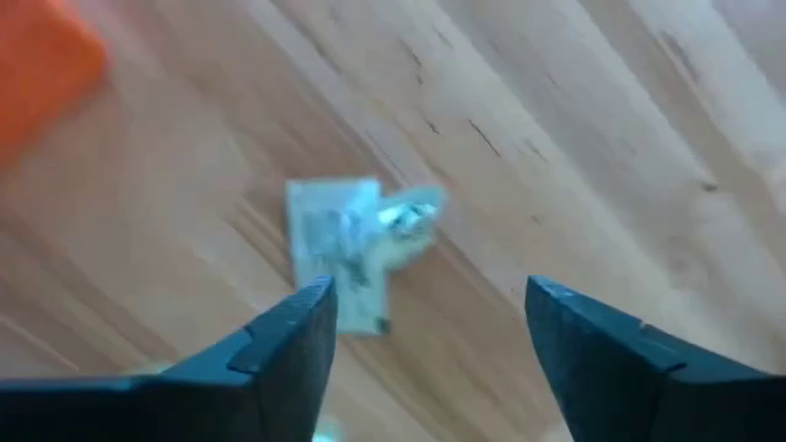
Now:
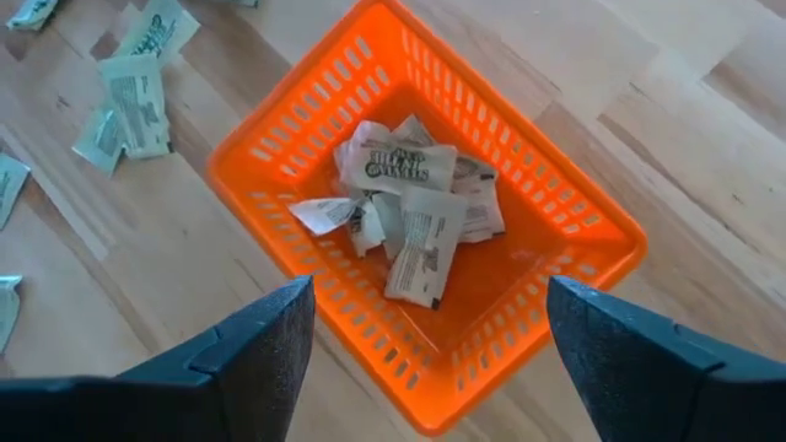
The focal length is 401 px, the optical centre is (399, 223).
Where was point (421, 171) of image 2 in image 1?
out of view
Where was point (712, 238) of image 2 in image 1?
[306, 66]
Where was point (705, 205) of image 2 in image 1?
[300, 22]
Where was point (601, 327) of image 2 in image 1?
on the gripper
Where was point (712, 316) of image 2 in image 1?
[301, 163]
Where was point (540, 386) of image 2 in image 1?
[91, 254]
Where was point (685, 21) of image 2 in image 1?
out of view
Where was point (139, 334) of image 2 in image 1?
out of view
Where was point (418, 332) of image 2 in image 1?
out of view
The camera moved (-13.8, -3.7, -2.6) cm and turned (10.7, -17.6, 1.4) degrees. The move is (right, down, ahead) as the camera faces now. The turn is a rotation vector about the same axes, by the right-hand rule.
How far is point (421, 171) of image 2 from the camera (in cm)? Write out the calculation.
Match in image 1: out of view, so can't triangulate
Depth by eye ≈ 20.0 cm
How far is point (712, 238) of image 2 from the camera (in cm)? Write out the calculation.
Match in image 1: (306, 66)
Lens distortion: small
Corrected for the turn = (306, 66) rotated by (-10.7, 17.6, -1.4) degrees = (430, 151)
Shift in x = 430 − 712 = -282 px
Pixels from centre = 430 − 399 = 31 px
Depth = (focal length × move right − pixels from centre × move ahead) / shift = (401 × (-13.8) − 31 × (-2.6)) / (-282) = (-5533.8 − (-80.6)) / (-282) = -5453.2 / (-282) = 19.3 cm
